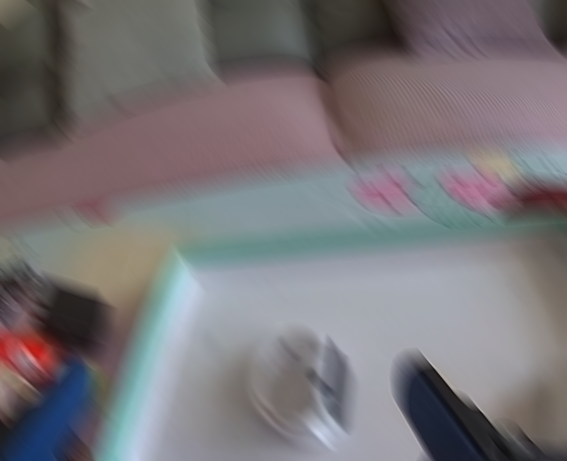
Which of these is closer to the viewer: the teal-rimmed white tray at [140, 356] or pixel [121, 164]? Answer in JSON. {"answer": "teal-rimmed white tray at [140, 356]"}
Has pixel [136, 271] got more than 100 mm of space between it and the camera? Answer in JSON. {"answer": true}
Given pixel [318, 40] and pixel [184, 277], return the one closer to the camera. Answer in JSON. {"answer": "pixel [184, 277]"}
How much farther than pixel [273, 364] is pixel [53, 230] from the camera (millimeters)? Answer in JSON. {"answer_mm": 208}
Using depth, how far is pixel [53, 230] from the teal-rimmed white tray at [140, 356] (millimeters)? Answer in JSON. {"answer_mm": 297}
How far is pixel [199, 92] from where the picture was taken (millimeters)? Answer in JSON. {"answer_mm": 720}
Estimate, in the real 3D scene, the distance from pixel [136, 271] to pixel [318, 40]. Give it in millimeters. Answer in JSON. {"answer_mm": 789}
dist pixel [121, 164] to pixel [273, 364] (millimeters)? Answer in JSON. {"answer_mm": 449}
